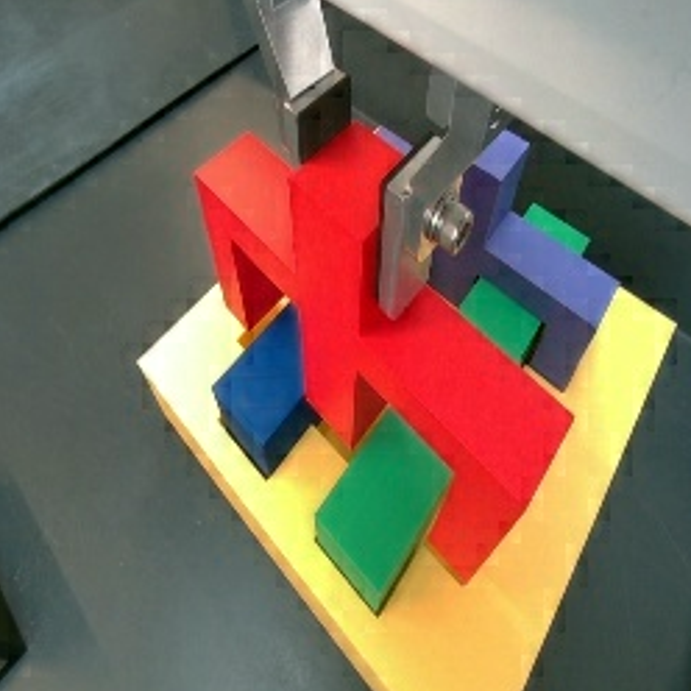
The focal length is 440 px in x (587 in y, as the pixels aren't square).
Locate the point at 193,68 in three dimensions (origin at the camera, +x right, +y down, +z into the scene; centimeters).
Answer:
(-16.3, -22.4, 45.9)

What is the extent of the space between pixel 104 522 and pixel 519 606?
0.238m

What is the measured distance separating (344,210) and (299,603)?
0.606ft

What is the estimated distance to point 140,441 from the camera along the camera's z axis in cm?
28.9

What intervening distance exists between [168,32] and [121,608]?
41.8cm

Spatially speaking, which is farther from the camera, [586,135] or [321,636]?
[321,636]

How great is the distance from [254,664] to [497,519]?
0.527 feet

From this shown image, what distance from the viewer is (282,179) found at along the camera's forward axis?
0.182 metres

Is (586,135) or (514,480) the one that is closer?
(586,135)

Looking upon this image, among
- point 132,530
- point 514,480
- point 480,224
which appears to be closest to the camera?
point 514,480

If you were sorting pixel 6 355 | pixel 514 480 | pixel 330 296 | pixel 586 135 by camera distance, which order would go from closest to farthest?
pixel 586 135 < pixel 514 480 < pixel 330 296 < pixel 6 355

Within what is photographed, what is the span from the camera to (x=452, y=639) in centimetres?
19.0

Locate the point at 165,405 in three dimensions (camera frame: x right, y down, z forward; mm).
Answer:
(-108, 27, 259)

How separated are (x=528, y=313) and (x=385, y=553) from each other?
0.409ft

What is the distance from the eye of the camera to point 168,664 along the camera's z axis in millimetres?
232

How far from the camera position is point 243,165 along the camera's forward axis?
0.611 ft

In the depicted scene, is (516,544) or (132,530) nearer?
(516,544)

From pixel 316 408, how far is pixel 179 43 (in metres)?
0.394

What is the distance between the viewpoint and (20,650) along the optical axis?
23.2 centimetres

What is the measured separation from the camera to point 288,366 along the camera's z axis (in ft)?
0.720

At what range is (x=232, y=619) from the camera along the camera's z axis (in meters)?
0.242

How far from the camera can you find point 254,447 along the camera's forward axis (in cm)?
20.9

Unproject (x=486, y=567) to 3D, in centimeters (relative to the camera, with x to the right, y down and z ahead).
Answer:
(6.6, 7.8, 20.4)
